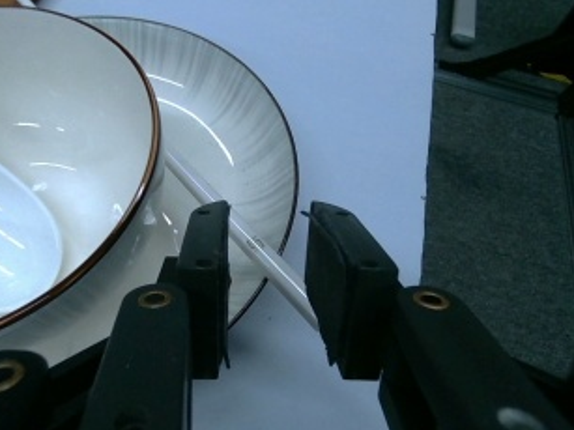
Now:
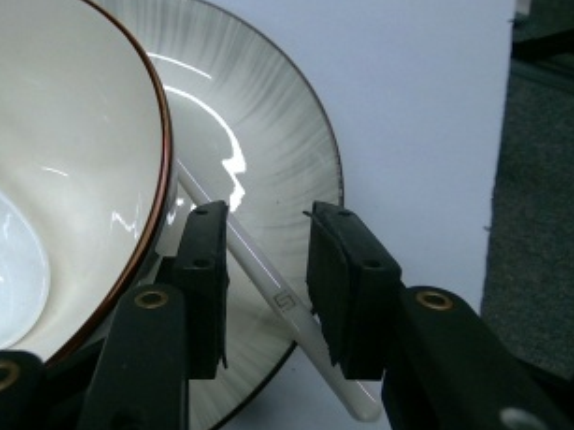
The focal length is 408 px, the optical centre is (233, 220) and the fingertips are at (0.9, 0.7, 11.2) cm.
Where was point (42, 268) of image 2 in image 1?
[55, 243]
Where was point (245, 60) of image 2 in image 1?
[214, 72]
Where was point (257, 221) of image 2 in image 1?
[233, 199]
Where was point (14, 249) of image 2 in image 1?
[31, 227]
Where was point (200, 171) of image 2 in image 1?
[184, 162]
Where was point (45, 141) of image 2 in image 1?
[57, 142]
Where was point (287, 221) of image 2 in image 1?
[255, 197]
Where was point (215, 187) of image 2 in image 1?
[198, 172]
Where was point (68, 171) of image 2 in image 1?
[74, 166]
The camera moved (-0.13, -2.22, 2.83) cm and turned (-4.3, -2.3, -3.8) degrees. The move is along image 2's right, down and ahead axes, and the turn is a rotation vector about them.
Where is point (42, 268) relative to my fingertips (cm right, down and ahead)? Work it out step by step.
Match in image 1: (55, 243)
Lens distortion: small
Corrected for the turn = (55, 243) rotated by (4.3, 2.3, 3.8) degrees = (74, 201)
Disparity in y = 201 - 268 = -67 px
Pixels from centre = 201 - 220 = -19 px
Depth = (focal length * move down - pixels from centre * move ahead) / disparity = (408 * (-2.22) - (-19) * 2.83) / (-67) = (-905.76 - (-53.77)) / (-67) = -851.99 / (-67) = 12.7 cm
Right of the camera = (x - centre x) * depth / focal length = (42 - 233) * 12.7 / 408 = -5.9 cm
Down from the camera = (y - centre y) * depth / focal length = (268 - 220) * 12.7 / 408 = 1.5 cm
Offset = (right, down, depth) - fingertips = (-5.9, 1.5, 12.7) - (0.9, 0.7, 11.2) = (-6.8, 0.8, 1.5) cm
Between the fingers? no
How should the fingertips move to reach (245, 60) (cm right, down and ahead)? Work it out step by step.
Match in image 1: (214, 72)
Lens distortion: small
Corrected for the turn = (214, 72) rotated by (4.3, 2.3, 3.8) degrees = (241, 36)
Disparity in y = 36 - 60 = -24 px
Pixels from centre = 36 - 220 = -184 px
Depth = (focal length * move down - pixels from centre * move ahead) / disparity = (408 * (-2.22) - (-184) * 2.83) / (-24) = (-905.76 - (-520.72)) / (-24) = -385.04 / (-24) = 16.0 cm
Right of the camera = (x - centre x) * depth / focal length = (245 - 233) * 16.0 / 408 = 0.5 cm
Down from the camera = (y - centre y) * depth / focal length = (60 - 220) * 16.0 / 408 = -6.3 cm
Offset = (right, down, depth) - fingertips = (0.5, -6.3, 16.0) - (0.9, 0.7, 11.2) = (-0.4, -7.0, 4.8) cm
Between the fingers? no
